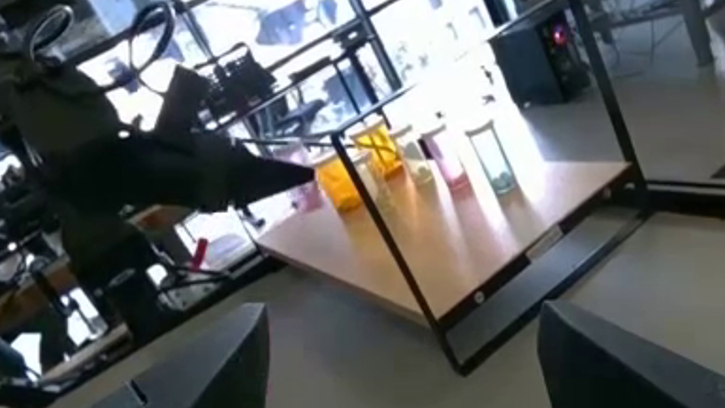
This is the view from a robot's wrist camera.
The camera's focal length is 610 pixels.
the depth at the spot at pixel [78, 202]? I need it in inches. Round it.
about 18 inches
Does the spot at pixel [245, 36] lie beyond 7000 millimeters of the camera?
no
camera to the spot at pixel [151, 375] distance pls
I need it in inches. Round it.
about 3 inches
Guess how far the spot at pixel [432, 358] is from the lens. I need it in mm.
about 439 millimeters
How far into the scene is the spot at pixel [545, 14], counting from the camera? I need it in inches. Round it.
about 123 inches
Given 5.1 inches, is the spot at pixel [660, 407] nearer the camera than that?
yes
